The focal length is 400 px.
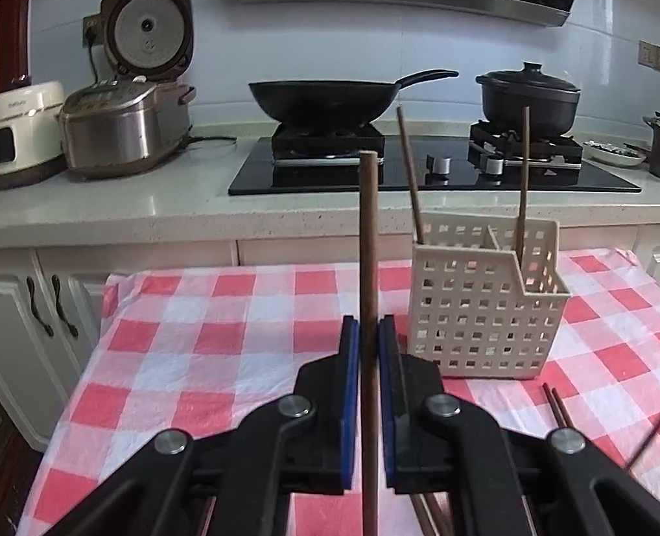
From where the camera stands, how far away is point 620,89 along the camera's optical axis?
101.1 cm

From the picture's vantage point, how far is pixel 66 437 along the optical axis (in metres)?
0.299

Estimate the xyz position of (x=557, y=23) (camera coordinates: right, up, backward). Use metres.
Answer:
(0.633, 0.682, -0.837)

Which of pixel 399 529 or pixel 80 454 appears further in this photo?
pixel 80 454

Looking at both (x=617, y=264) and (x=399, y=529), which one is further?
(x=617, y=264)

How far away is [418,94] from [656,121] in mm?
661

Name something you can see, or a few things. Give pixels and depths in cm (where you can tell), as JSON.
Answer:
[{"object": "black wok", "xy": [325, 103], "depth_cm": 67.1}, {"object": "white perforated utensil basket", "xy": [484, 303], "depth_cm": 32.9}, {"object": "checked table", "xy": [216, 356], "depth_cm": 41.7}, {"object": "lidded pot", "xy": [526, 100]}, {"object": "brown chopstick", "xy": [369, 258]}, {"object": "counter", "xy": [111, 207], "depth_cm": 57.0}]

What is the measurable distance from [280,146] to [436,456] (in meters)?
0.705

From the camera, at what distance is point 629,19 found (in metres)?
0.882

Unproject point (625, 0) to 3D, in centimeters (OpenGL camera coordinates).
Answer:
(99.1, 89.5, -84.9)

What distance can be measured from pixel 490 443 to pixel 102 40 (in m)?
1.243

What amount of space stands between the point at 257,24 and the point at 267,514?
3.616 ft

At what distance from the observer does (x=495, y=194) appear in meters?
0.595

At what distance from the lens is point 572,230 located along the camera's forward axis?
58.8cm

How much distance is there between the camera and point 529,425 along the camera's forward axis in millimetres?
313

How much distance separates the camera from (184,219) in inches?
20.85

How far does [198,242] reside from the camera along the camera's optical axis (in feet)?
1.845

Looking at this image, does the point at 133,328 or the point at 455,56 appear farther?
the point at 455,56
